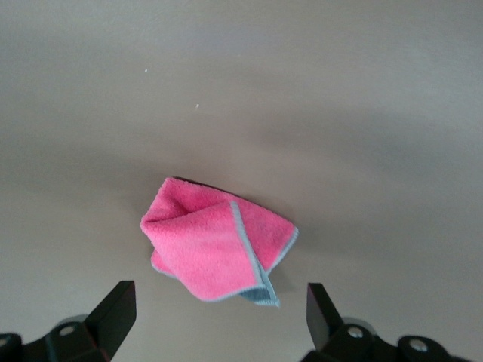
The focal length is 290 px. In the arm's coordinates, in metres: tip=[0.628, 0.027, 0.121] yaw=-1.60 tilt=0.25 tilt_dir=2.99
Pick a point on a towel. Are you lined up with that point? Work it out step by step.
Towel: pixel (216, 241)
Going straight down, the gripper lands at: (231, 224)
Offset right in the picture ≈ -0.013 m
Offset up in the picture ≈ -0.019 m
Picture right, in the arm's axes = (cos(yaw), sin(yaw)) = (cos(-1.60), sin(-1.60)) = (-0.029, -1.000)
Picture up, in the arm's axes = (-sin(yaw), cos(yaw)) = (1.000, -0.029)
Move = offset right × picture right + offset up × picture up = -0.013 × (-0.029, -1.000) + (-0.019) × (1.000, -0.029) = (-0.019, 0.014) m
New position = tip + move = (0.628, 0.027) + (-0.019, 0.014) = (0.609, 0.041) m
Distance to move = √((-0.019)² + 0.014²) = 0.024 m
Lined up (within 0.02 m)? 0.024 ≥ 0.02, so no
